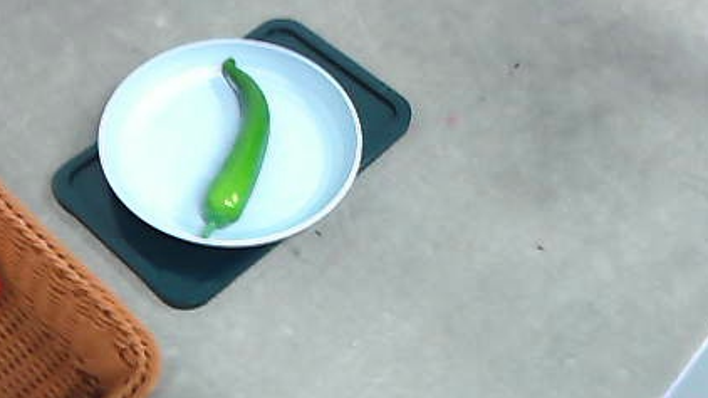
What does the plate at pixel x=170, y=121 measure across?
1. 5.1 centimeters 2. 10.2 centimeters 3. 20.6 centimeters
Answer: 3. 20.6 centimeters
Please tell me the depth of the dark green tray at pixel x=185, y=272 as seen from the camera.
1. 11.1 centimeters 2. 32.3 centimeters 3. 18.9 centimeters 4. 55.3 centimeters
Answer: 4. 55.3 centimeters
